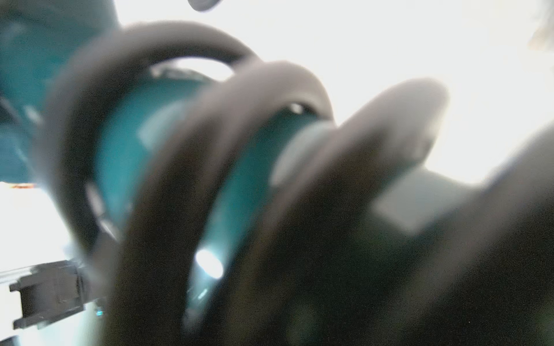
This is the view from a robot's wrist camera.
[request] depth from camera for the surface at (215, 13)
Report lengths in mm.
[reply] approx. 352mm
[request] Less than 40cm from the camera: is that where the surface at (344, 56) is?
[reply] yes
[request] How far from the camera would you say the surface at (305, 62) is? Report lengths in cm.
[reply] approx. 27.4cm
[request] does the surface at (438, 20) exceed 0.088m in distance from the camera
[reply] yes
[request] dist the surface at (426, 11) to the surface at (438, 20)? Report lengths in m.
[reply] approx. 0.016m
